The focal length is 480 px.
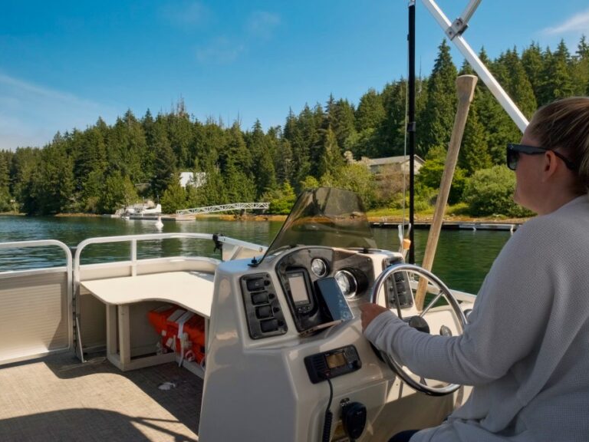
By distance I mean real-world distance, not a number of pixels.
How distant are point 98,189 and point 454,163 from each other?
2868 inches

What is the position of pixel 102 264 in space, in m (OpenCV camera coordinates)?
(-1.63, 0.37, 3.99)

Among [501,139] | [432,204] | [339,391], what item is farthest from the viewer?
[501,139]

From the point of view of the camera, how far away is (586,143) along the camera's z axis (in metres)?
1.05

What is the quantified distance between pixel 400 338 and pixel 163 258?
133 inches

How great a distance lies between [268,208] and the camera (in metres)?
56.5

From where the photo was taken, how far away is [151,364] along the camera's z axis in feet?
11.4

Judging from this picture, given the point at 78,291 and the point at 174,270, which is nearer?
the point at 78,291

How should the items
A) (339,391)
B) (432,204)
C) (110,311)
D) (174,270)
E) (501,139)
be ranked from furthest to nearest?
1. (501,139)
2. (432,204)
3. (174,270)
4. (110,311)
5. (339,391)

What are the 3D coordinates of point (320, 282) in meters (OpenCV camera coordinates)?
(0.09, 0.22, 1.72)

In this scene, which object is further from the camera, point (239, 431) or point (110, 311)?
point (110, 311)

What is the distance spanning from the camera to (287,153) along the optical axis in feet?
226

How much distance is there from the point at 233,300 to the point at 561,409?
963mm

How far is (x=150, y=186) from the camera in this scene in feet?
242

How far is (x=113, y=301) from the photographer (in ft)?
10.3

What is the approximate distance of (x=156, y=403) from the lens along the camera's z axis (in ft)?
9.53

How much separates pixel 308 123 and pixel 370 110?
30.4 ft

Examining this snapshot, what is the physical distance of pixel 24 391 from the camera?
299 cm

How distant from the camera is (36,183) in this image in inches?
2800

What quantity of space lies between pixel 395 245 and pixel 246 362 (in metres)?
20.2

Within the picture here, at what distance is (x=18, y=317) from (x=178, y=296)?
4.29 ft

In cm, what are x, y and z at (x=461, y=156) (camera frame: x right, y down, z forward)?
(1706, -665, 5018)

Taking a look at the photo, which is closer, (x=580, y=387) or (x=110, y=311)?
(x=580, y=387)
